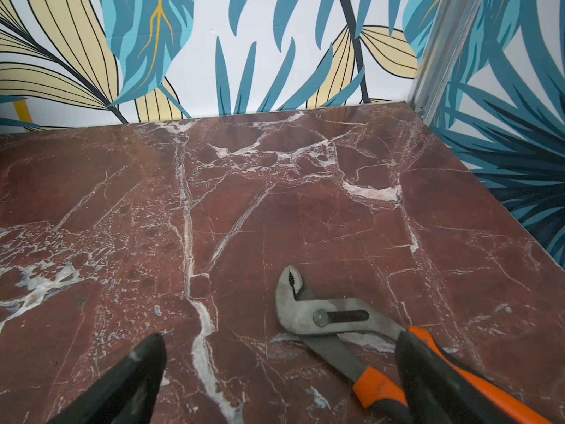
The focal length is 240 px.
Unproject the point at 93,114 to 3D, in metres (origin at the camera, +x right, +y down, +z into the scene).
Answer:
(-0.325, -0.156, 0.402)

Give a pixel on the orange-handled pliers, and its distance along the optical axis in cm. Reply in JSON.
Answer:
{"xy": [331, 319], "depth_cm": 17.2}

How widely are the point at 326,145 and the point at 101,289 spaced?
29.2 cm

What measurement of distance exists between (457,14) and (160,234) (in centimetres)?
48.1

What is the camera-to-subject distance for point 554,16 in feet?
0.809

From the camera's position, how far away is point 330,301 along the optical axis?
7.08 inches

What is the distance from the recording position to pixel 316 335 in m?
0.168

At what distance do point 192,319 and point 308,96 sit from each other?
0.378 meters

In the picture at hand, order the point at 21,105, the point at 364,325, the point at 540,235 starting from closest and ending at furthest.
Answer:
the point at 364,325 → the point at 540,235 → the point at 21,105

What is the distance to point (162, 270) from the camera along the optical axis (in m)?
0.215

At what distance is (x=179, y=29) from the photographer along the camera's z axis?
0.338m

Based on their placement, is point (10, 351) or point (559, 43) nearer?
point (10, 351)

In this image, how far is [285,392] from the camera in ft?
0.517

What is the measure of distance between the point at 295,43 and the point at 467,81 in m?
0.264

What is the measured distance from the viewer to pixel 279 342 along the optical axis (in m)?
0.176

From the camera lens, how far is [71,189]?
11.22 inches

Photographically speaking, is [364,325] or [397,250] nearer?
[364,325]

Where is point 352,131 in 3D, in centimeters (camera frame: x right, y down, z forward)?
(10.4, -11.2, 35.3)
